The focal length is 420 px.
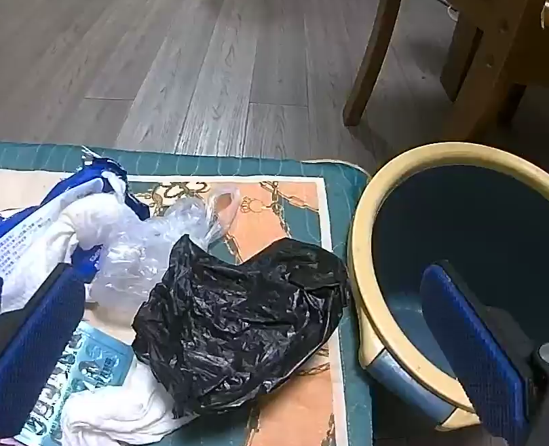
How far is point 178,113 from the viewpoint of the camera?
2.557 feet

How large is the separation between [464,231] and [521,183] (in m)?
0.090

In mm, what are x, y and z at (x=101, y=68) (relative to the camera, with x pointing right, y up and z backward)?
(-401, 346, -857)

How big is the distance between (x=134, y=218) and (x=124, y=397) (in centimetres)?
13.0

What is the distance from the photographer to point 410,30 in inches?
41.99

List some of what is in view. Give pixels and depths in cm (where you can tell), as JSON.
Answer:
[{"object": "patterned mat", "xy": [299, 423], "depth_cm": 25.1}, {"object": "black bag", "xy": [238, 321], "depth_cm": 24.6}, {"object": "blue bin", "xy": [489, 294]}]

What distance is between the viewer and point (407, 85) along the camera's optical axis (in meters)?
0.888

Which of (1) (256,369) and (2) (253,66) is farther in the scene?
(2) (253,66)

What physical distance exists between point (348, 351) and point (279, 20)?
3.274 ft

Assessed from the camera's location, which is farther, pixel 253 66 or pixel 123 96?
pixel 253 66

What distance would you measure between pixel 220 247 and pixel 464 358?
0.842 ft

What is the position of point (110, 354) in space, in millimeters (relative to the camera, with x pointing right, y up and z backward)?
(-109, -93, -262)

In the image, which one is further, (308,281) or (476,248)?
(476,248)

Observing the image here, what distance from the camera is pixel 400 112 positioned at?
0.826m

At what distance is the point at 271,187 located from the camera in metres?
0.365

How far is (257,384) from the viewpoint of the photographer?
0.213m

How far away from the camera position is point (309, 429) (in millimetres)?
248

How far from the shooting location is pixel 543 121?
0.855 m
